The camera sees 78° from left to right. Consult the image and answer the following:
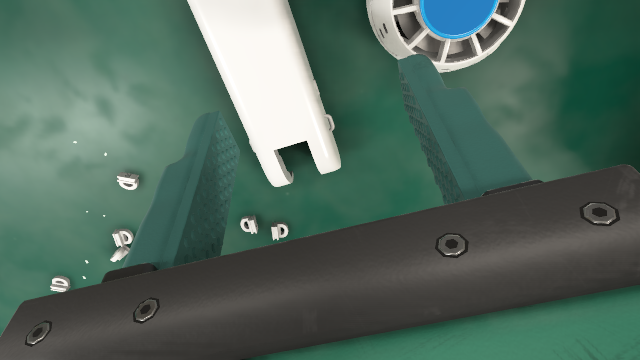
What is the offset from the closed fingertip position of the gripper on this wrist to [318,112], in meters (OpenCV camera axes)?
(0.002, -0.009, 0.062)

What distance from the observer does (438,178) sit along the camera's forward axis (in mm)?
112

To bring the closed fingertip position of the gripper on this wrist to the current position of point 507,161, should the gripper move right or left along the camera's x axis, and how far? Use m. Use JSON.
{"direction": "right", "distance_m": 0.043}

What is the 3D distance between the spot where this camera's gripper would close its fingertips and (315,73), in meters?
0.086

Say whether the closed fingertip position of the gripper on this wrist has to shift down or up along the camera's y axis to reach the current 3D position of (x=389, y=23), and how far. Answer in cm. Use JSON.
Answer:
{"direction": "up", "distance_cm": 4.0}

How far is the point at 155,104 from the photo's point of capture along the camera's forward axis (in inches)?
9.39

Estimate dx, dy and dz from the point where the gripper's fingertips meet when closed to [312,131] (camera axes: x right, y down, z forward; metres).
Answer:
(-0.001, 0.001, 0.064)

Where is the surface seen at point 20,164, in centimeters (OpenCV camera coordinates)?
(-19.4, -1.0, 25.9)

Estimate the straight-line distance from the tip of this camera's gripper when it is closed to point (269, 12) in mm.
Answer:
65

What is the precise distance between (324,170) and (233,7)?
0.097 metres

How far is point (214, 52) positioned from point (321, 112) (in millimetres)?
62

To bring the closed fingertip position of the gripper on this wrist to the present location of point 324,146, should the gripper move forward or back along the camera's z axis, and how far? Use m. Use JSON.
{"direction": "forward", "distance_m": 0.069}

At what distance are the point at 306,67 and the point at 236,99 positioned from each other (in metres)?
0.040

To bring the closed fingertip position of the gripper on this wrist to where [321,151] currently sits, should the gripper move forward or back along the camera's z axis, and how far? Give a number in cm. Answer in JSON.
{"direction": "forward", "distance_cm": 7.0}

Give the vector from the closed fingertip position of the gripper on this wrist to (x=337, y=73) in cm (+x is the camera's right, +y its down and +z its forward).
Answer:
(1.3, -3.4, 7.9)

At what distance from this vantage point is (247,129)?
8.49 inches

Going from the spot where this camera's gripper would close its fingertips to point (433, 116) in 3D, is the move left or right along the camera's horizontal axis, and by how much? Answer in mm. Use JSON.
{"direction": "right", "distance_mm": 33}

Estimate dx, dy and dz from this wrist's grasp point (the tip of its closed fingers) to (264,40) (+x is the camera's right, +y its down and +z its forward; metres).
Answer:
(-0.024, -0.040, 0.041)

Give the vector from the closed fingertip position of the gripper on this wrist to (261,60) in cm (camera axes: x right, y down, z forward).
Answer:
(-2.6, -3.2, 4.6)

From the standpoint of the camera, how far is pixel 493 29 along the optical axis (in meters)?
0.183
